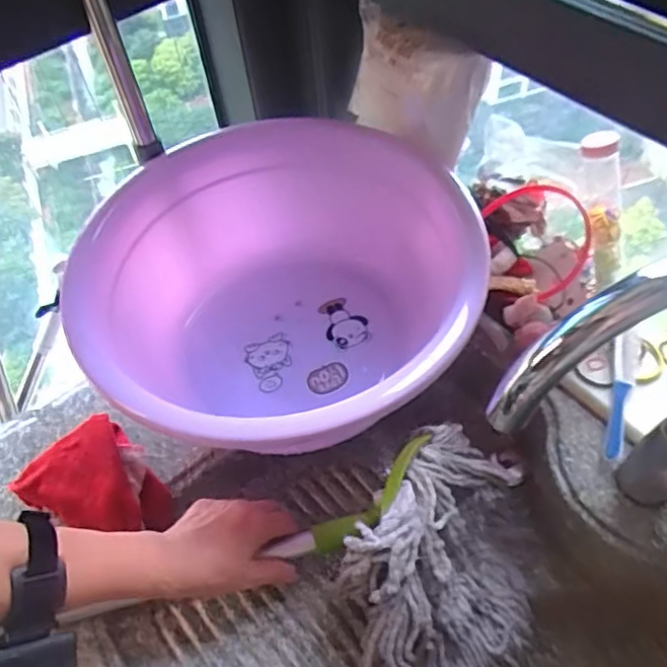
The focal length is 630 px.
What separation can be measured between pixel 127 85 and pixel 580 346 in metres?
0.539

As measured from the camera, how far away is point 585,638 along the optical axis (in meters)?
0.672

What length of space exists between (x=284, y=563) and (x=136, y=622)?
0.145 m

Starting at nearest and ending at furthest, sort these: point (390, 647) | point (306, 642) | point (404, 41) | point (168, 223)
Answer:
1. point (390, 647)
2. point (306, 642)
3. point (404, 41)
4. point (168, 223)

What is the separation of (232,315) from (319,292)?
10.7 centimetres

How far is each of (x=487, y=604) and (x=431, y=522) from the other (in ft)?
0.418

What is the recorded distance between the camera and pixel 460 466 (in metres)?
0.587

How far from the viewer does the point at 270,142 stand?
2.326ft

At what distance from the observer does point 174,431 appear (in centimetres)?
48.0

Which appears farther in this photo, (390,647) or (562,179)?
(562,179)

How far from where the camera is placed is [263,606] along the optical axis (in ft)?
1.941

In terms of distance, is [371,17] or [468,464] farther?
[371,17]

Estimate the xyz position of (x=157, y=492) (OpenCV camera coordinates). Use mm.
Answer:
(-173, 156, 615)

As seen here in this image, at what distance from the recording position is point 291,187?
2.416ft

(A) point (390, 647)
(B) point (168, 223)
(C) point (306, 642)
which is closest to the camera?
(A) point (390, 647)

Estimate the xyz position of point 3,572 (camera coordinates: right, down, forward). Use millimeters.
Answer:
(-219, 159, 416)

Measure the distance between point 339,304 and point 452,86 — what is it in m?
0.268

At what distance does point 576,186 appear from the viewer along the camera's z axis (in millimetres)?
639

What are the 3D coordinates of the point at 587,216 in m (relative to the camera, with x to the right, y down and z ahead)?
(0.255, -0.118, 0.630)

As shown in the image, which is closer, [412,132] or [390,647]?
[390,647]

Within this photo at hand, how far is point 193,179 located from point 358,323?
0.248 m

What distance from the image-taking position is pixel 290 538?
592 mm

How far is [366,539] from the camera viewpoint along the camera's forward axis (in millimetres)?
497
